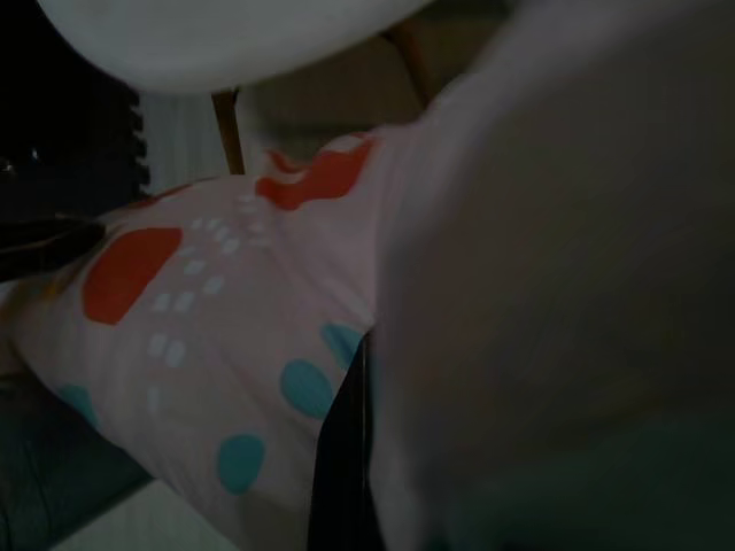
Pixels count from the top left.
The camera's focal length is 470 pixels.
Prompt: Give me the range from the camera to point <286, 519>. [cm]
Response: about 8.9 centimeters

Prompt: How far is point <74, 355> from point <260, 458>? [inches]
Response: about 3.4 inches

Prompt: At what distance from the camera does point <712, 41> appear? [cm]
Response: about 12.1 centimeters

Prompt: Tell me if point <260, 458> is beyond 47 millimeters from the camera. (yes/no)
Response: yes

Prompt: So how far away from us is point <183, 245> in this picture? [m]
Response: about 0.149 meters

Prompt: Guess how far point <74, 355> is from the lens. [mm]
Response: about 144 millimeters

